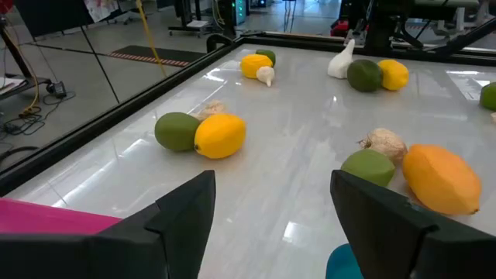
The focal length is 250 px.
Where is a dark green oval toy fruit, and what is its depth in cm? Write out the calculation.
Location: (364, 73)
Opposite edges: (364, 60), (364, 91)
Span in pixels = 91 - 60 = 31 px
Actual span ≈ 5.6 cm
Depth = focal length · actual span / span in pixels = 250 · 5.6 / 31 = 45.2 cm
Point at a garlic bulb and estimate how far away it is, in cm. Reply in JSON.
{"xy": [383, 140], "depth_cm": 27.6}
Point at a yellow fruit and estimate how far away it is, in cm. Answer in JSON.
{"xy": [442, 177], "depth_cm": 21.7}
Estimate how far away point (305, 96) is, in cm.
44.7
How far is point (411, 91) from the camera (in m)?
0.457
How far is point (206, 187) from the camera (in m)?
0.090
